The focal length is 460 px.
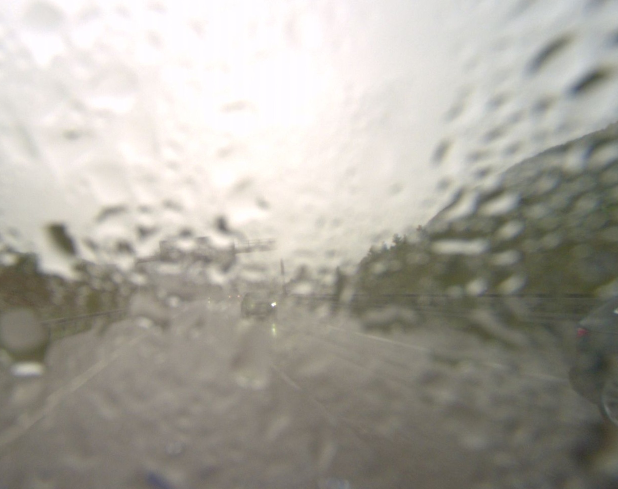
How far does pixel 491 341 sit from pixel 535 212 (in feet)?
253

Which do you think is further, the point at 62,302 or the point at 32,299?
the point at 62,302

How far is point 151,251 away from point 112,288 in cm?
864

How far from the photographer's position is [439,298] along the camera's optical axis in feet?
68.8

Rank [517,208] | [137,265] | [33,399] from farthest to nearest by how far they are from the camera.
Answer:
[517,208], [137,265], [33,399]

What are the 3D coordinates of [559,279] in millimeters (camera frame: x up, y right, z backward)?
(-3662, 21900, -49984)

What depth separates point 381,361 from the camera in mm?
10864

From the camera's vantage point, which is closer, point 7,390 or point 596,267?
point 7,390

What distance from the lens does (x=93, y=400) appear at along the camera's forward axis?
254 inches

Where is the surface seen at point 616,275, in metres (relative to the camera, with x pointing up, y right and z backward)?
(-2.96, 23.30, -44.39)

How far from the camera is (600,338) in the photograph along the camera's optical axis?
5.58 m

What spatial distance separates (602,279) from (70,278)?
164 ft

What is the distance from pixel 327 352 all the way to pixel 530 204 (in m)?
73.1

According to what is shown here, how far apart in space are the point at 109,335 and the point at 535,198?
243 feet

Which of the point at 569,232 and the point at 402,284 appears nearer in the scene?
the point at 569,232

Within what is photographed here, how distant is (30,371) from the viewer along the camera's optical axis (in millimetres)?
9058

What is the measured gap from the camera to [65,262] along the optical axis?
43.4 metres

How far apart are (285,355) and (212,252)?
55.2 m

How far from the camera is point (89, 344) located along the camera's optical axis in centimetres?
1425

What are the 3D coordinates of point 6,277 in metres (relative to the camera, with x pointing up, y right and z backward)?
(-2.24, -23.13, -30.65)

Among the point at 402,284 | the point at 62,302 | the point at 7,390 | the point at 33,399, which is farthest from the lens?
the point at 402,284

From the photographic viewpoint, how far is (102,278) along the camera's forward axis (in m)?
60.2

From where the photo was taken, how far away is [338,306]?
3528 centimetres
